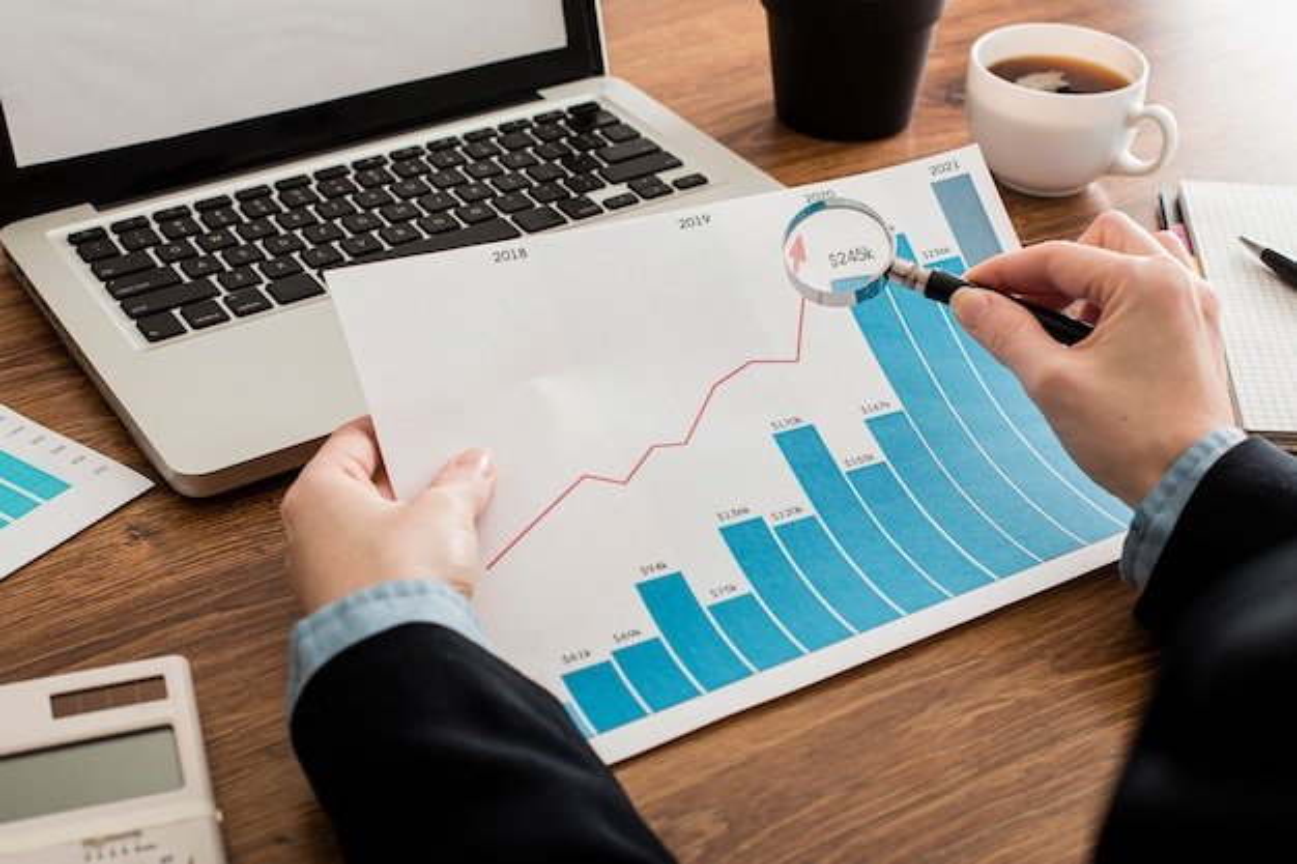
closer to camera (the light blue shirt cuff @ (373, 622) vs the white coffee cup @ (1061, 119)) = the light blue shirt cuff
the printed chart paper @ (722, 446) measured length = 29 cm
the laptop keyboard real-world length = 25 cm
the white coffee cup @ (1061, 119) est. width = 8 cm
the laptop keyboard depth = 96 cm
